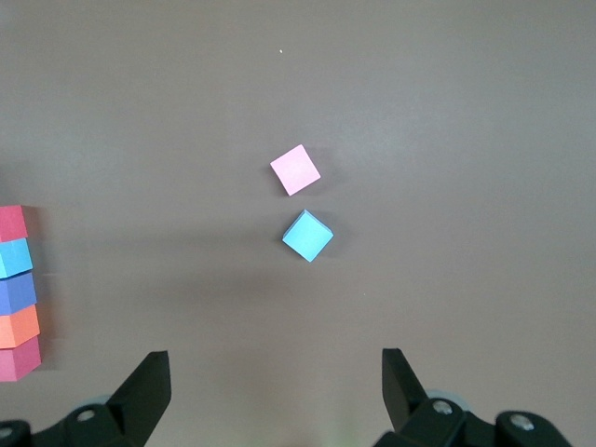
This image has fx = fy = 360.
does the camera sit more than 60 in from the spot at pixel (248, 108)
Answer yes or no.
No
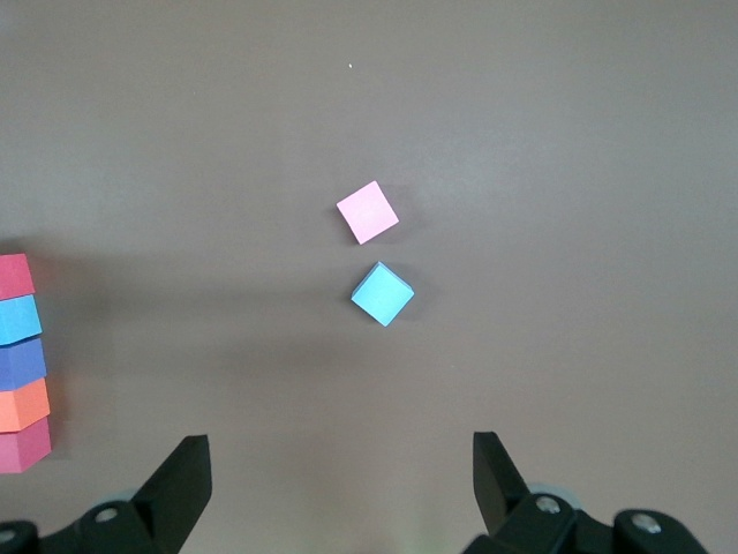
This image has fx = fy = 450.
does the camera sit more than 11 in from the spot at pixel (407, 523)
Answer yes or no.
Yes
